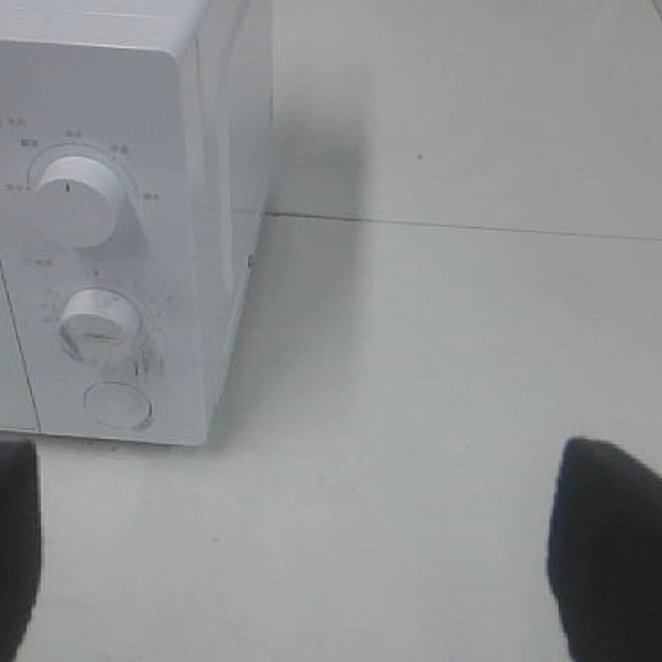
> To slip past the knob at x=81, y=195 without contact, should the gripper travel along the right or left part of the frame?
right
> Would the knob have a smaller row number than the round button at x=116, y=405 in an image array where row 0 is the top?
yes
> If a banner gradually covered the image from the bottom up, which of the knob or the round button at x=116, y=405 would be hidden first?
the round button
